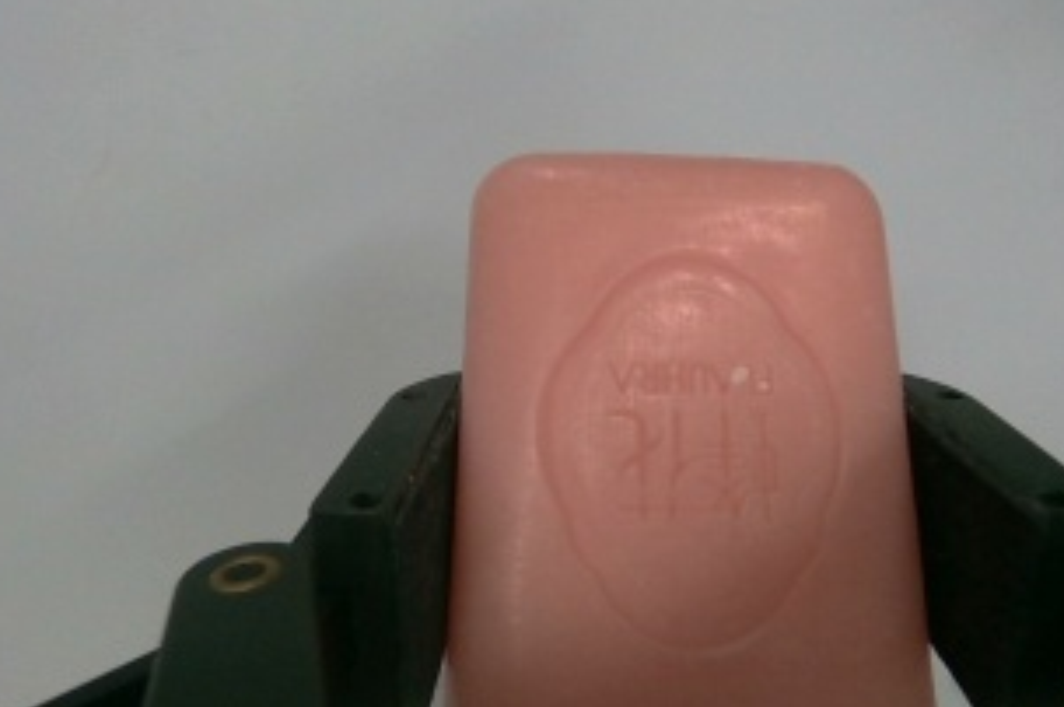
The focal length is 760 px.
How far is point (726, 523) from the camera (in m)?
0.070
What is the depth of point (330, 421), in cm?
15.6
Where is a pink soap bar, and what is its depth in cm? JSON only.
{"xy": [691, 666], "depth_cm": 6.7}
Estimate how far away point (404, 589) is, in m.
0.066
